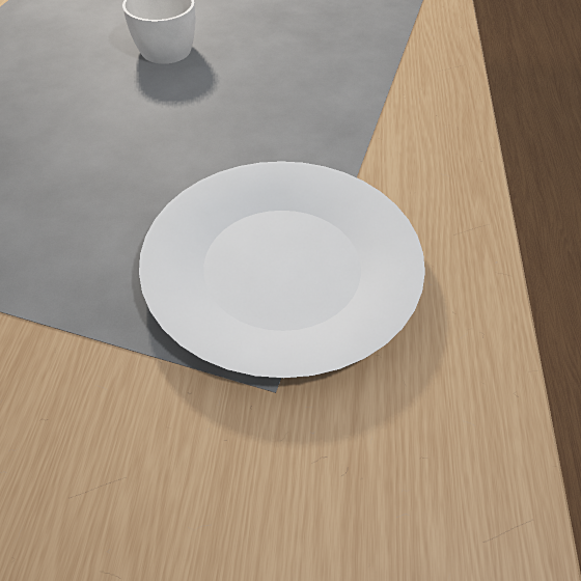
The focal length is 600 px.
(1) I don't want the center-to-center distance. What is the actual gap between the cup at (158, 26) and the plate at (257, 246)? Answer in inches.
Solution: 7.0
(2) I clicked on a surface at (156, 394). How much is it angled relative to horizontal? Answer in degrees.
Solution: 0
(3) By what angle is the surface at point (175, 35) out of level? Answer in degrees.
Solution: 83
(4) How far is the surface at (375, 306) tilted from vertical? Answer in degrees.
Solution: 74
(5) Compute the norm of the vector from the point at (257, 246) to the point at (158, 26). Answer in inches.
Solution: 10.0
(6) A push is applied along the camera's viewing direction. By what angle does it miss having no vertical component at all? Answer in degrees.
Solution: 52
